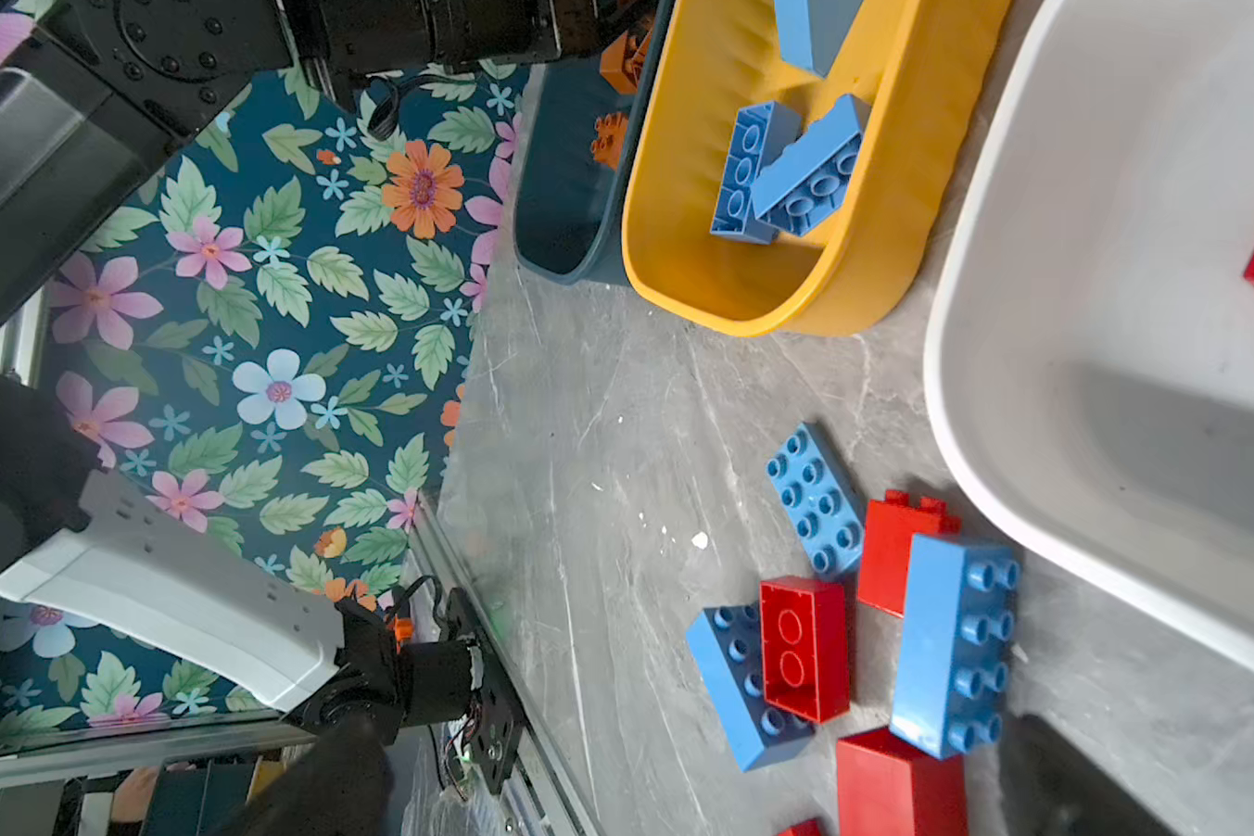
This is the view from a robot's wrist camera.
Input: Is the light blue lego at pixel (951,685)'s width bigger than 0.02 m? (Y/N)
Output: Y
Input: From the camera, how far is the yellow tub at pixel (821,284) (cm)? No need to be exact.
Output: around 22 cm
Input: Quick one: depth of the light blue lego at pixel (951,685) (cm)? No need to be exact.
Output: around 20 cm
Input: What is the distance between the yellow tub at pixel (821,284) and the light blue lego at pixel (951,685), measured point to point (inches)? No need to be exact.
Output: around 5 in
